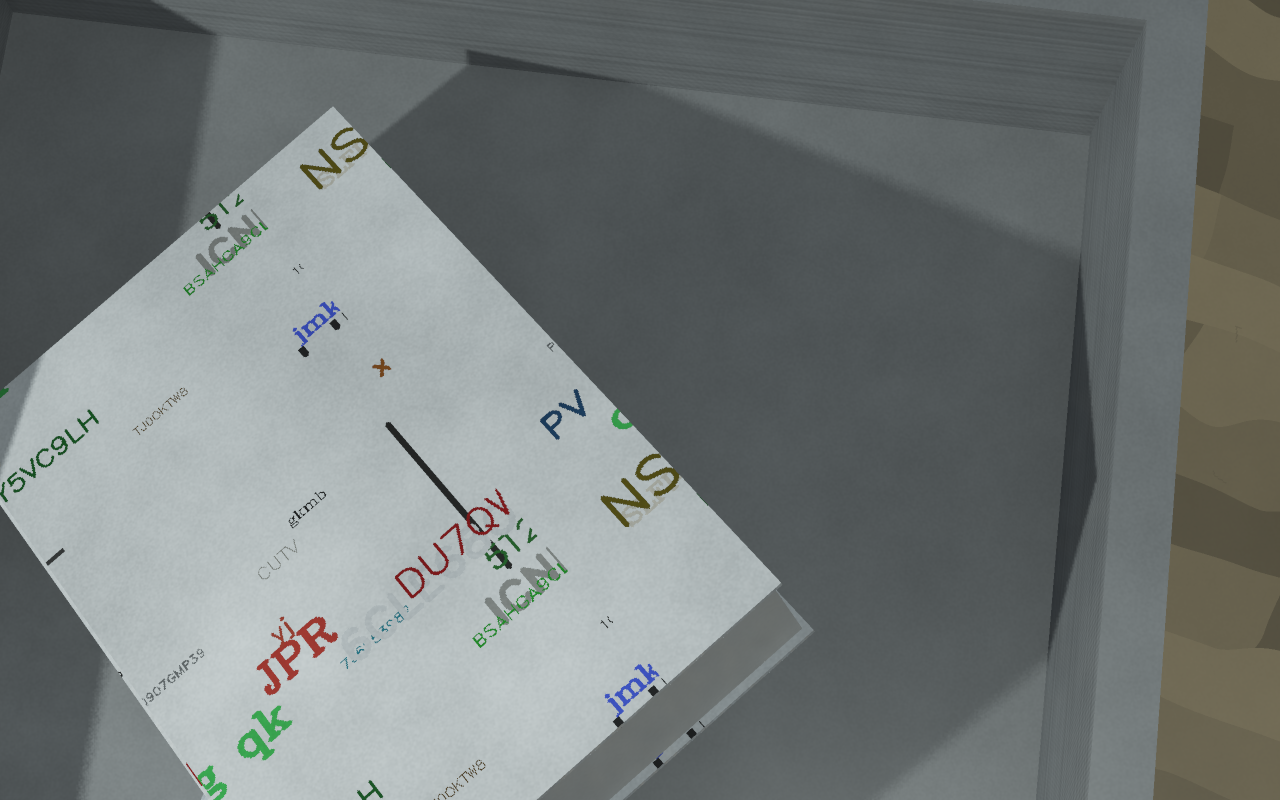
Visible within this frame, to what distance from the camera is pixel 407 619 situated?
512 millimetres

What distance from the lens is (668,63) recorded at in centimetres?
60.5

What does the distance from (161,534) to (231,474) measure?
2.0cm

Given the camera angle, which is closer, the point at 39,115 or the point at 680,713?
the point at 680,713

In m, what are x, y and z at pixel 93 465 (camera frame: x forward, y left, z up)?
(0.555, 0.123, -0.015)

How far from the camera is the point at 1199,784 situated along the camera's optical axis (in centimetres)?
57.9

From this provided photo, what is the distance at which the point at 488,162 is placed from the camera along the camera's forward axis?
61.5 centimetres

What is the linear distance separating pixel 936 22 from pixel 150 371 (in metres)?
0.196

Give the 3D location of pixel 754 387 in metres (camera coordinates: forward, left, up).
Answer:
(0.601, -0.028, 0.003)

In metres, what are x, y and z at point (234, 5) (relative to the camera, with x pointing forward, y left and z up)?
(0.604, 0.099, 0.097)

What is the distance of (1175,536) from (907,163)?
4.45 inches

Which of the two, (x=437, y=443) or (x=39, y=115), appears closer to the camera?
(x=437, y=443)

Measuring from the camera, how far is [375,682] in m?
0.508

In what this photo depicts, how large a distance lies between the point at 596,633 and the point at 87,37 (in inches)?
9.01

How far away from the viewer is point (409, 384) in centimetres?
53.8

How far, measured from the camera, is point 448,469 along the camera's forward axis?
525 millimetres

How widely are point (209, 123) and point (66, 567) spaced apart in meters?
0.130

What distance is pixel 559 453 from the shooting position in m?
0.519

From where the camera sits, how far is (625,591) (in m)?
0.499

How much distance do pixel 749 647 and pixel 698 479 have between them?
9.7 cm
